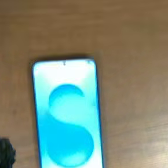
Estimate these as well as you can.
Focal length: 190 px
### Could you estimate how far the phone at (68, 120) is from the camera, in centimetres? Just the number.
22.6

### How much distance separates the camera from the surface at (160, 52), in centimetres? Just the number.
23.8

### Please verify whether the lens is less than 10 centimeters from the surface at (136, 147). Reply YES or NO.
NO

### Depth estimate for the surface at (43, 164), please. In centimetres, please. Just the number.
22.8

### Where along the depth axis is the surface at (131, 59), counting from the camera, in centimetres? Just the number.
23.6

